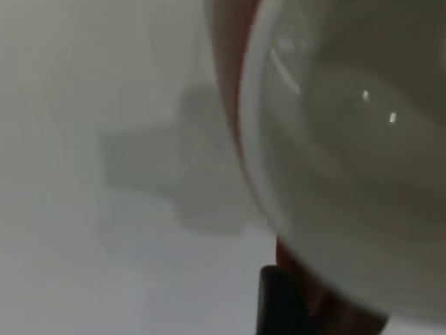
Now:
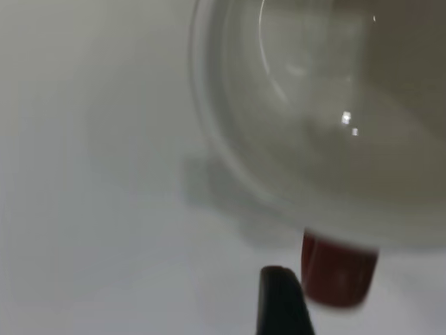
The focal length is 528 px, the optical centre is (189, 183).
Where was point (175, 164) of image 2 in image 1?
out of view
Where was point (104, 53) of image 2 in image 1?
out of view
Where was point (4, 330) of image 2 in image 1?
out of view
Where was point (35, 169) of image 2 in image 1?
out of view
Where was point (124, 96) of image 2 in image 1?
out of view
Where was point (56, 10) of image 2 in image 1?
out of view
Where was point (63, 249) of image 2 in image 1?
out of view
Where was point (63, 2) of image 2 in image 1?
out of view
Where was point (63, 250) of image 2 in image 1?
out of view
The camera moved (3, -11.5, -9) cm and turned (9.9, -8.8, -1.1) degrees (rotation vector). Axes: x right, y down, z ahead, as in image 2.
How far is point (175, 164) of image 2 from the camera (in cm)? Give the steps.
In image 1: out of view, so can't triangulate
Depth ≈ 22.9 cm
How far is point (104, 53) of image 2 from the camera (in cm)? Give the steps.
In image 1: out of view, so can't triangulate
Depth ≈ 21.9 cm
